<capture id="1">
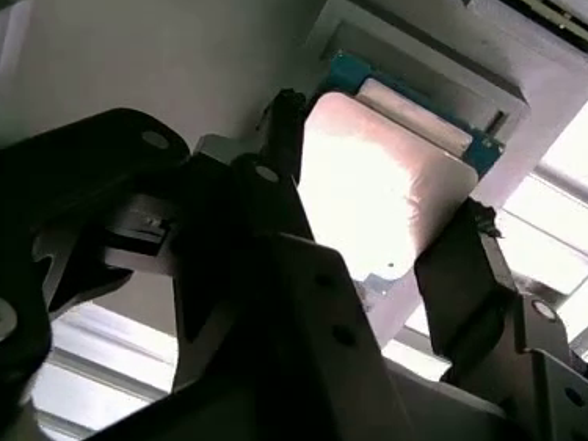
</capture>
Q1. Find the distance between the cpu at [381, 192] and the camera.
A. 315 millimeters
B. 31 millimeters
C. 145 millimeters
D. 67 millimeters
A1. C. 145 millimeters

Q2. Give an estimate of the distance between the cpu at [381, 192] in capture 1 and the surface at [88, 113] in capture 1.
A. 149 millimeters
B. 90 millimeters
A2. B. 90 millimeters

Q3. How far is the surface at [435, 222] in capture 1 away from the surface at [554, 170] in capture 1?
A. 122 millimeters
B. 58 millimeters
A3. B. 58 millimeters

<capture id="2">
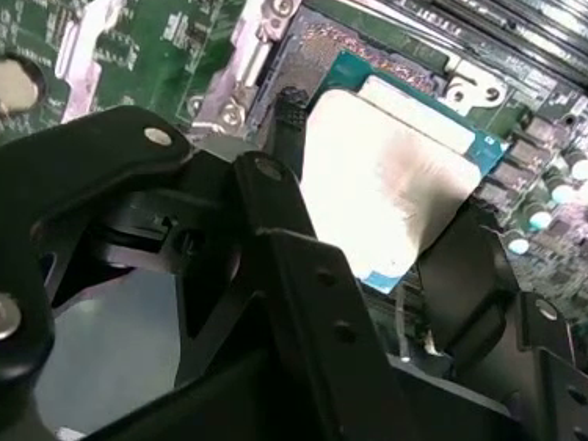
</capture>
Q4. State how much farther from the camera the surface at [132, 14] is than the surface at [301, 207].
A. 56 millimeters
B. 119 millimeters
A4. B. 119 millimeters

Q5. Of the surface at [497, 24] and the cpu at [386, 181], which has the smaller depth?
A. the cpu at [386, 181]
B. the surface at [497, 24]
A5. A. the cpu at [386, 181]

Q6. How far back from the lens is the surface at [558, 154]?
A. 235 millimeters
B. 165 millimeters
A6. A. 235 millimeters

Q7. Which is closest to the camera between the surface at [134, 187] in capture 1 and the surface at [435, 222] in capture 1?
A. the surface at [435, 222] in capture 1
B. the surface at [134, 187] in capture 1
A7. B. the surface at [134, 187] in capture 1

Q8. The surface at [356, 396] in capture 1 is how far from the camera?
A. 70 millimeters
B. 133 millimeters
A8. A. 70 millimeters

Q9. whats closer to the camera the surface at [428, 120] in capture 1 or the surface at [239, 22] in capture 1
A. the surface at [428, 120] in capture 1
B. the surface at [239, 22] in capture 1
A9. A. the surface at [428, 120] in capture 1

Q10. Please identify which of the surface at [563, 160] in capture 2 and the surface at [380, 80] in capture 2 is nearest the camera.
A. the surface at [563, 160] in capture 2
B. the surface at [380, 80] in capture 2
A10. B. the surface at [380, 80] in capture 2

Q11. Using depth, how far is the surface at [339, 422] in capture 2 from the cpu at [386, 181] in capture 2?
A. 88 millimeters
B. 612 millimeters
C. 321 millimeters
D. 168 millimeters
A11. A. 88 millimeters

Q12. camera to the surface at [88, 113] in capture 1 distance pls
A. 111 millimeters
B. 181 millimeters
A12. B. 181 millimeters

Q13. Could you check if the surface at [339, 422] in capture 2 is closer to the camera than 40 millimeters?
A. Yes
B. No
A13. B. No

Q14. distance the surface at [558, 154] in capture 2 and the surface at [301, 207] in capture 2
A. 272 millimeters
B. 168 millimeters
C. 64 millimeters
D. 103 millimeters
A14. B. 168 millimeters

